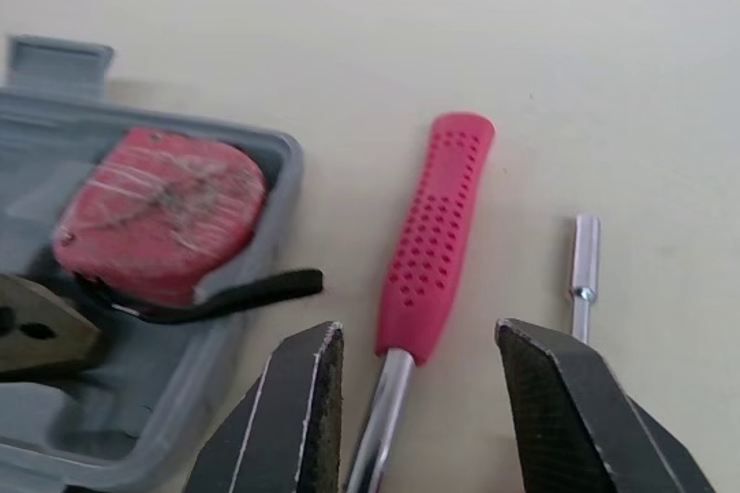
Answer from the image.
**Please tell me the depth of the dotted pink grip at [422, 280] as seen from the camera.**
Approximately 15.6 cm.

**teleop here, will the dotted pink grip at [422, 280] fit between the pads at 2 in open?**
Yes.

